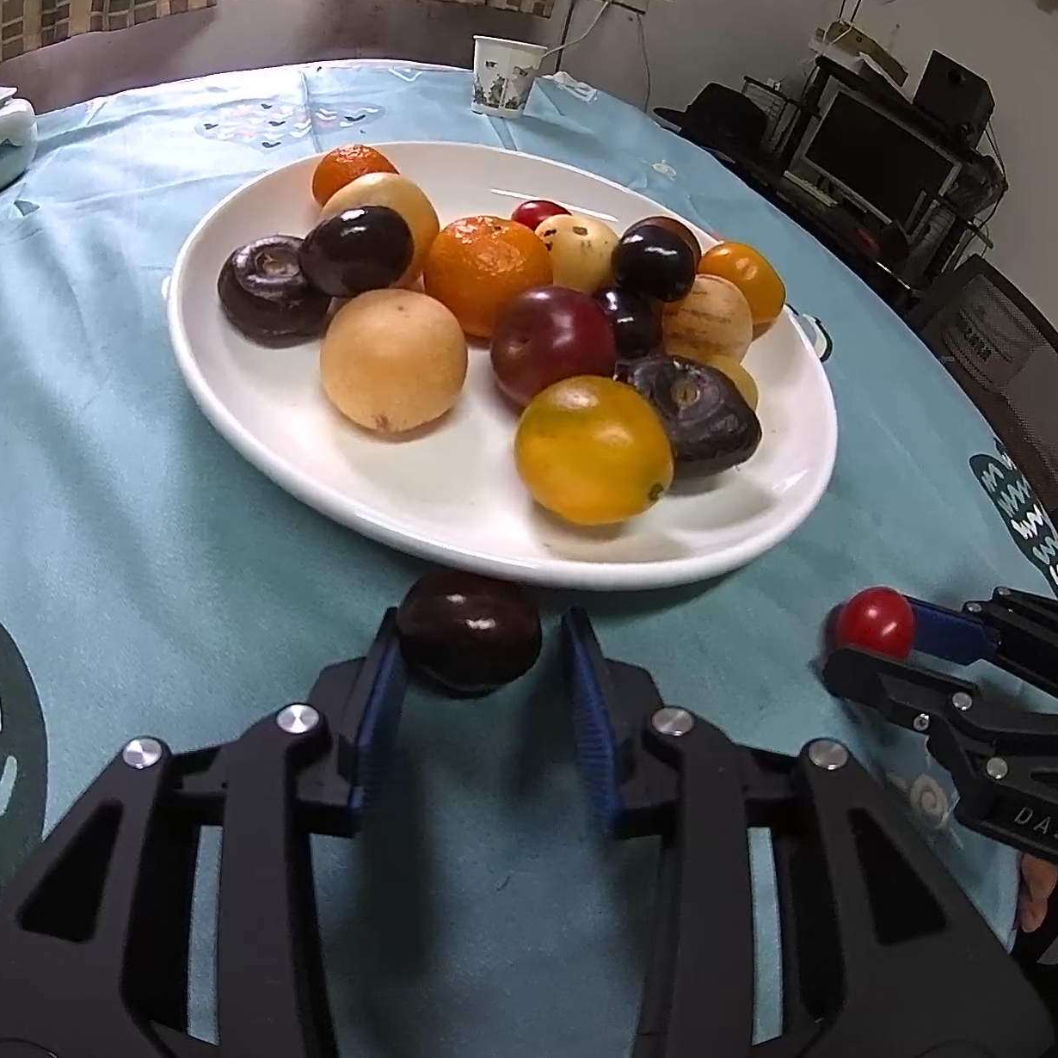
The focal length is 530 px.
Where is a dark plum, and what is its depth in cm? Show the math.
Pixel: (472, 632)
Opposite edges: (397, 621), (540, 649)
Apparent size = √((540 − 397)² + (649 − 621)²) = 146 px
Actual size ≈ 3.1 cm
Distance from the camera = focal length × actual size ÷ apparent size = 530 × 3.1 ÷ 146 = 11.3 cm
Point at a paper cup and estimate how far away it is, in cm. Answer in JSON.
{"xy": [506, 65], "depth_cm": 38.0}
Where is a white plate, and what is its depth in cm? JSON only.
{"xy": [443, 496], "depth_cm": 14.4}
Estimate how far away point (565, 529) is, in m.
0.143
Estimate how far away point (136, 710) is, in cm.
9.7
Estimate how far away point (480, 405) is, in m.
0.168
